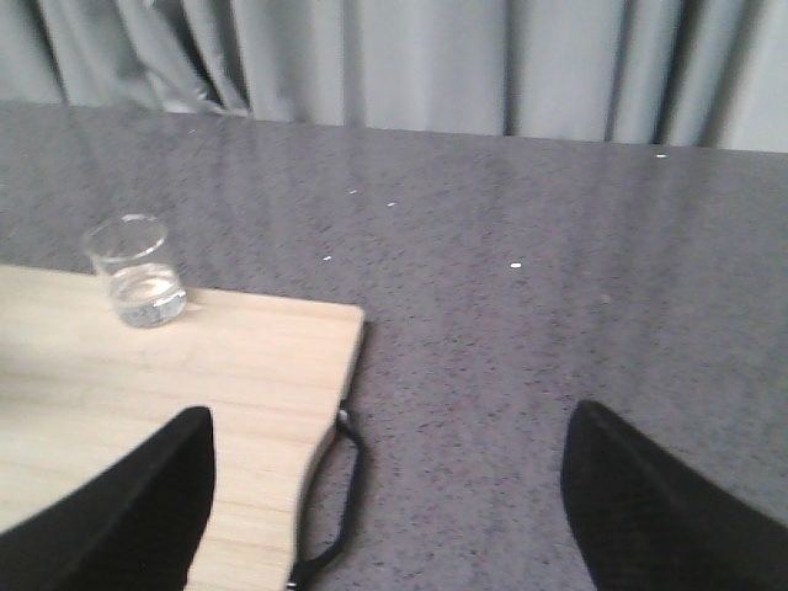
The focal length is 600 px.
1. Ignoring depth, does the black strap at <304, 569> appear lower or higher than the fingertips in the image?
Lower.
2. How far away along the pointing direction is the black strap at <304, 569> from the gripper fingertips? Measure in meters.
Approximately 0.120m.
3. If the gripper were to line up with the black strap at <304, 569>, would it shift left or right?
Left.
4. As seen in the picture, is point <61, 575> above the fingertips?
No.
